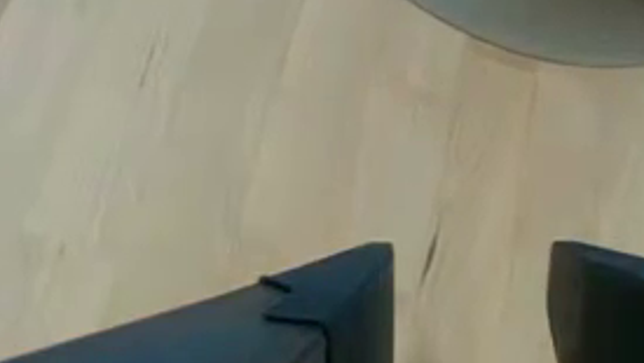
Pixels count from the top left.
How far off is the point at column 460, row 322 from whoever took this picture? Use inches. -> 14.9 inches.
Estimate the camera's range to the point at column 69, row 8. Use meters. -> 0.403 meters.
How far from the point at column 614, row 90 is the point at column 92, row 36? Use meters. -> 0.299 meters.
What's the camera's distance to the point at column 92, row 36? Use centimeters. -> 39.9 centimeters.
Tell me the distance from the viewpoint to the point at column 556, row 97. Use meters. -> 0.436 meters.
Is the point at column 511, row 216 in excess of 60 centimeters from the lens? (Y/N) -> N.
